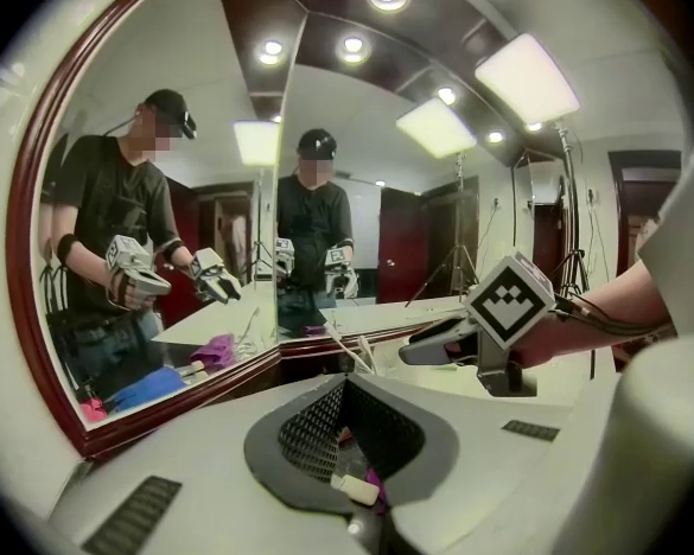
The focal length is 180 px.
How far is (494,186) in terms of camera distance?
1.281 m

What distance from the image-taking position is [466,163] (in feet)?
4.823

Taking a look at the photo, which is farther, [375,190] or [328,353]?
[375,190]

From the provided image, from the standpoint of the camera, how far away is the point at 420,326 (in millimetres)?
495

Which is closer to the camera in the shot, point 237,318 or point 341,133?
point 237,318

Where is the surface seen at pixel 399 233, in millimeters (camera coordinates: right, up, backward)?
(608, 522, -2014)

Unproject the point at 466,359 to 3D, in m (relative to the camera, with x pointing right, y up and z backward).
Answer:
(0.144, -0.098, -0.179)

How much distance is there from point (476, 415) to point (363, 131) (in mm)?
1786

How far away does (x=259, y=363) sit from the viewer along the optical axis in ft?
0.988

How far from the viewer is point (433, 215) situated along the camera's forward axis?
82.31 inches

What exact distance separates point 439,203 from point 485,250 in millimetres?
905

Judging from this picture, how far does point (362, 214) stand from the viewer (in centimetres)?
204.9

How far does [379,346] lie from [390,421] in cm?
40.6

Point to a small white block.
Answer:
(354, 489)

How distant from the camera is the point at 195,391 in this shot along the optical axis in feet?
0.619

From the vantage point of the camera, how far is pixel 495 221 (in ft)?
4.297

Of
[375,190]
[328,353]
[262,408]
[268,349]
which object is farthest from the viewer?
[375,190]

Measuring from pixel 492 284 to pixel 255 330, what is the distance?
1.181 feet
